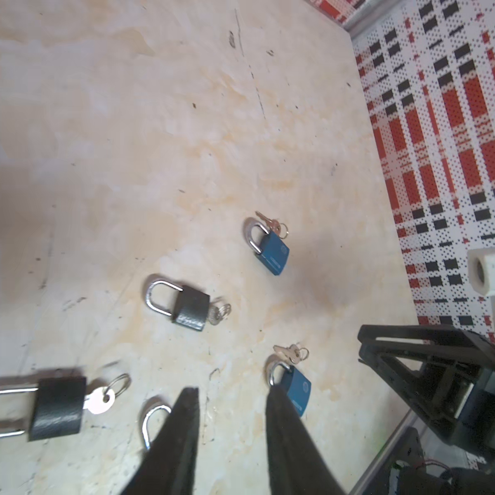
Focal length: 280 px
Question: Determine the left-right offset of the blue padlock seen at column 296, row 384 from the fingertips. Tell me briefly.
Answer: Looks like 7.2cm right.

Question: What is the depth gap between the gripper fingertips and the blue padlock seen at column 296, row 384, along the approach direction only? Tell me briefly.
Answer: About 14.4cm along the axis.

